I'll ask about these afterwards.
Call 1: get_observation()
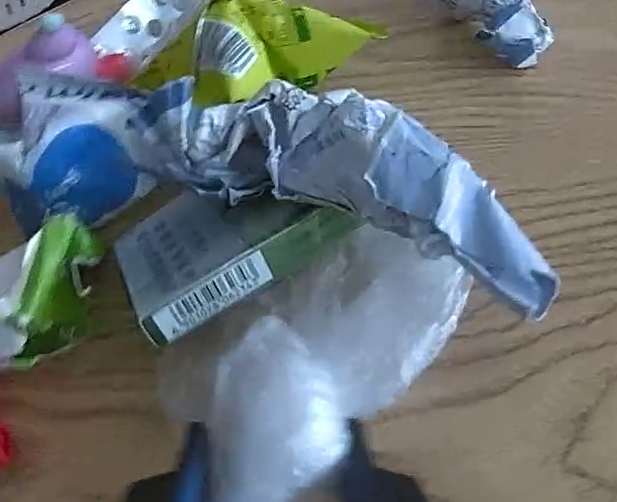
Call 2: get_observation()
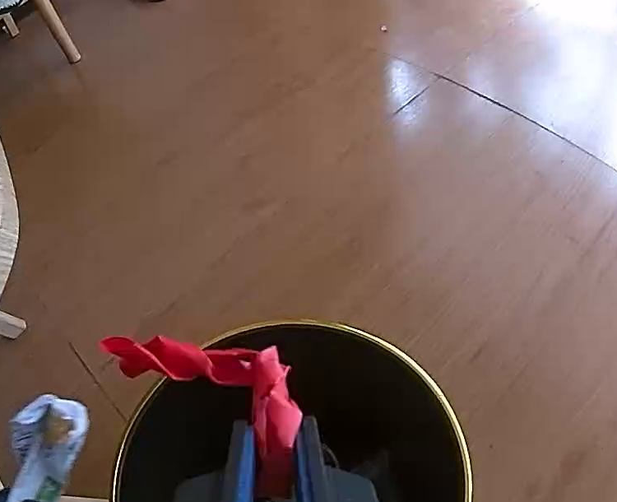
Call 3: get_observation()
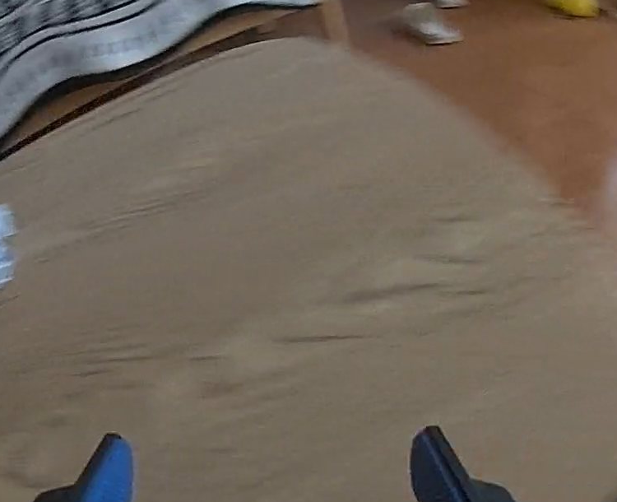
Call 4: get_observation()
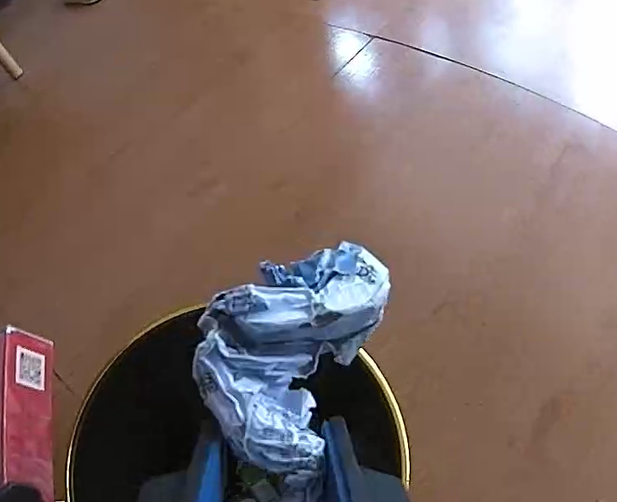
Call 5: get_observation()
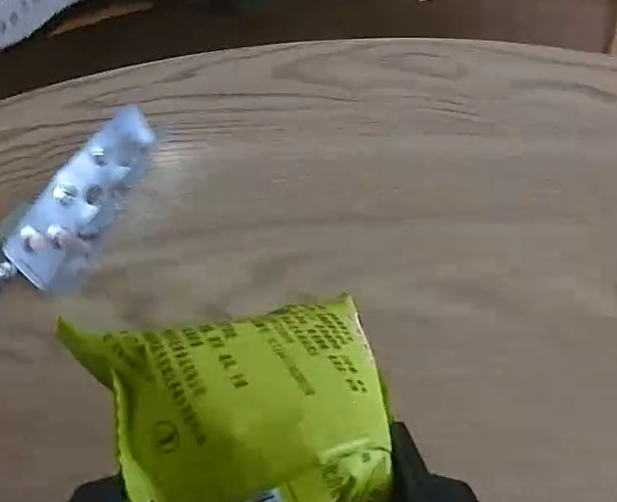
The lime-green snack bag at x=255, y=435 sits 8.9 centimeters from the camera.
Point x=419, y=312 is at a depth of 20.3 centimeters.
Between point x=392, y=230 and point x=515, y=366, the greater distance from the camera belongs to point x=392, y=230.
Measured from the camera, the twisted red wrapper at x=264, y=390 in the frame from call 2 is 12.1 centimeters away.
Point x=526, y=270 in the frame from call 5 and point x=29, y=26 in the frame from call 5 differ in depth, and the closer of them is point x=526, y=270 in the frame from call 5.
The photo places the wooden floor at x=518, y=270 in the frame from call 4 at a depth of 61.1 centimeters.
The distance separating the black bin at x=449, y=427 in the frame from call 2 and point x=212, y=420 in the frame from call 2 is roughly 21.7 centimeters.
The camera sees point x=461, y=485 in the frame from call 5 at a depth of 8.9 centimeters.
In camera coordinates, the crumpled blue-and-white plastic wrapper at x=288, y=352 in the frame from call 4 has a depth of 12.2 centimeters.
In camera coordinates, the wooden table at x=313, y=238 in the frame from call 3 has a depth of 28.8 centimeters.
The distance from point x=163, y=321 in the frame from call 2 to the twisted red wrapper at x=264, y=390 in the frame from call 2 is 61.0 centimeters.
